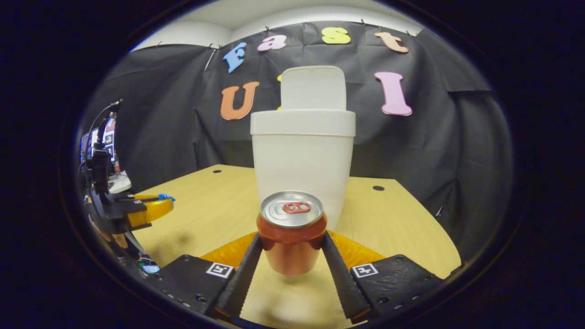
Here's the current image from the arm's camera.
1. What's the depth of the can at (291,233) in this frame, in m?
0.10 meters
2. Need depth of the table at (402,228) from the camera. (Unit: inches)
11 inches
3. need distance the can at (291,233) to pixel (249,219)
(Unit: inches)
12 inches
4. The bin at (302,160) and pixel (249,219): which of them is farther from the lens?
pixel (249,219)
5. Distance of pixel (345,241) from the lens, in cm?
11 centimeters
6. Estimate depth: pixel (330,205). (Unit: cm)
27 centimeters
